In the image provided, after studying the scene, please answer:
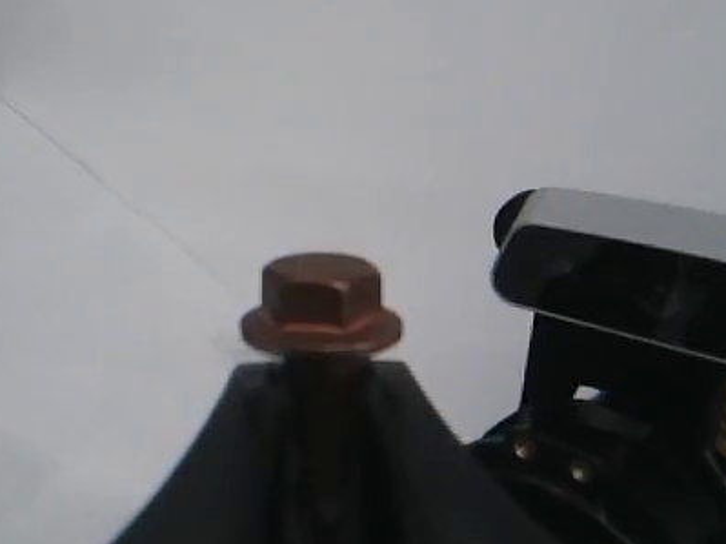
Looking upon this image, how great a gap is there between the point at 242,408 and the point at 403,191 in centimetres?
59.5

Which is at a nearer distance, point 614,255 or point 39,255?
point 614,255

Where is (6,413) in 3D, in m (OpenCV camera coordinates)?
(-0.210, 0.083, 0.531)

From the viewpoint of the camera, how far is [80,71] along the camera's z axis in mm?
726

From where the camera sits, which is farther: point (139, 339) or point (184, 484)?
point (139, 339)

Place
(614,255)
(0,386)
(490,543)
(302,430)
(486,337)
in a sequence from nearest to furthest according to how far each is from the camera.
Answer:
(490,543)
(302,430)
(614,255)
(0,386)
(486,337)

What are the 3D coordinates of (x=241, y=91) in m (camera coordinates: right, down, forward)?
(-0.096, -0.142, 0.696)

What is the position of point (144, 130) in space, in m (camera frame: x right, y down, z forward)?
(-0.181, -0.117, 0.729)

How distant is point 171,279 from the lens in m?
0.728

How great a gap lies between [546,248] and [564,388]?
43 millimetres

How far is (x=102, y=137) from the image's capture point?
74.2 centimetres

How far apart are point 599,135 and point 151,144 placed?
355 millimetres

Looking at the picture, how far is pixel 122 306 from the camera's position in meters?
0.665

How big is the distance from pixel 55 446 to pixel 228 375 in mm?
172

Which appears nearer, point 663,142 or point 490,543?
point 490,543

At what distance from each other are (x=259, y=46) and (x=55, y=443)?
0.325 meters

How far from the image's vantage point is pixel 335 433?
0.352 feet

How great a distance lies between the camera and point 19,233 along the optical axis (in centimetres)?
64.9

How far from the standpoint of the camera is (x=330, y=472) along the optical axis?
108 millimetres

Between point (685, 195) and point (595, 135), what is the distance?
0.239 ft

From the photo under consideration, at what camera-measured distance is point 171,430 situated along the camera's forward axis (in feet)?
1.993

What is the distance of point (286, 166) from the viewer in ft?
2.323

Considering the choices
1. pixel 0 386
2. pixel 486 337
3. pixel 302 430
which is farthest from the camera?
pixel 486 337
